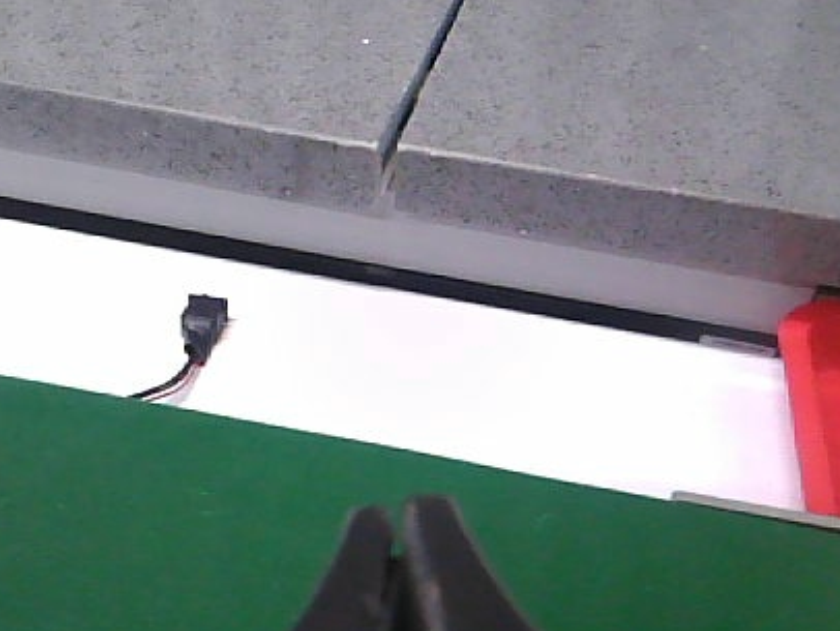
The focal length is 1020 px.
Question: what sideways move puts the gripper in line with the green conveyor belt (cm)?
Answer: left: 12.5

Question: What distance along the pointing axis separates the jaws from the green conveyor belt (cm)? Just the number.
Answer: 17.7

